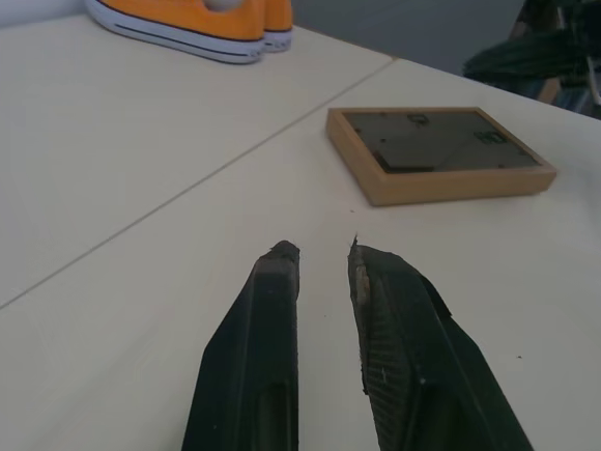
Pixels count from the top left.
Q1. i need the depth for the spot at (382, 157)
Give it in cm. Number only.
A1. 31.3

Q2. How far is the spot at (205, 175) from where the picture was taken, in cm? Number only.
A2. 31.2

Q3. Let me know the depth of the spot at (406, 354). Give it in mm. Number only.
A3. 63

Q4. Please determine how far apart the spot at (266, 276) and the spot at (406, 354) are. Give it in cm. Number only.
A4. 3.0

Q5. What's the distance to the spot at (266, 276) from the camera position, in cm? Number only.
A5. 8.1

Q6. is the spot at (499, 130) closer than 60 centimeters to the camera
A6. Yes

